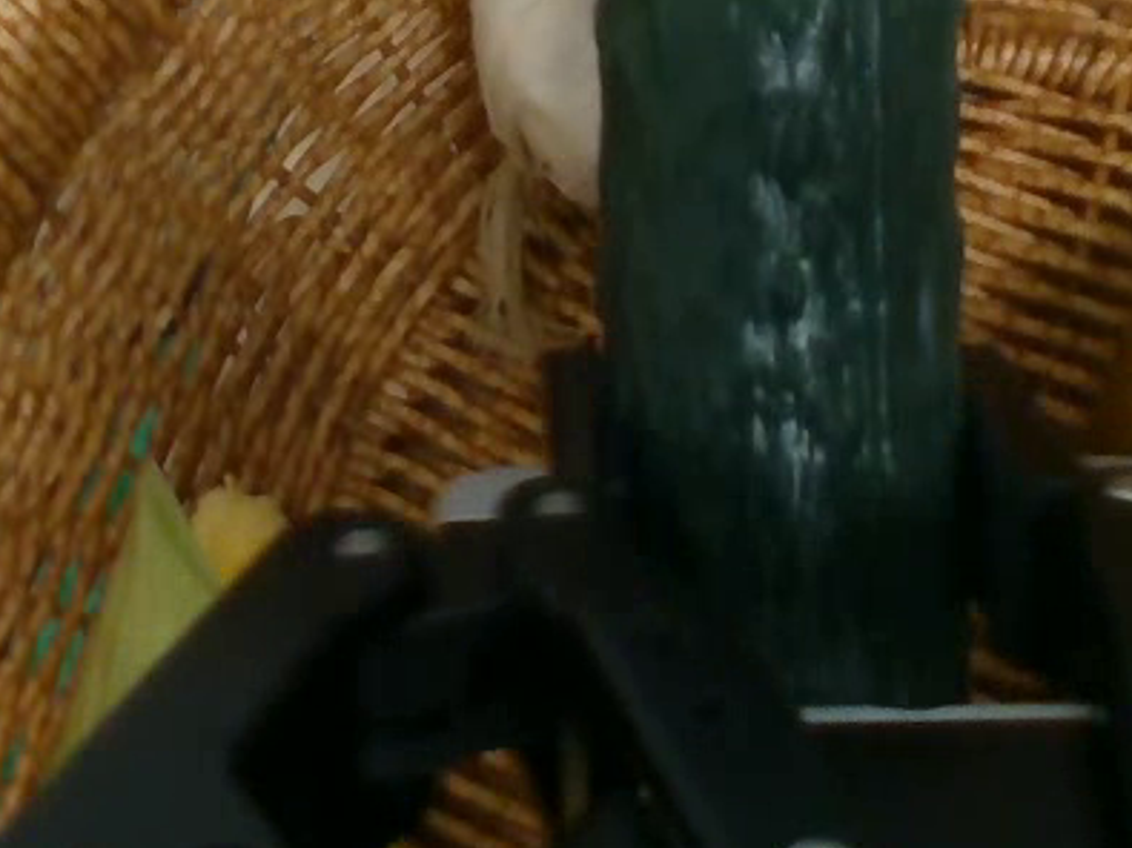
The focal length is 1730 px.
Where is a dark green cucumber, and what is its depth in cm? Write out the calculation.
Position in the image: (792, 133)
Opposite edges: (606, 130), (958, 133)
Apparent size = √((958 - 606)² + (133 - 130)²) = 352 px
True size ≈ 3.4 cm
Distance = focal length · true size / apparent size = 1730 · 3.4 / 352 = 16.7 cm
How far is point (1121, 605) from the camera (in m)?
0.121
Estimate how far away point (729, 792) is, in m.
0.100
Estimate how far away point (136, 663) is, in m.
0.199
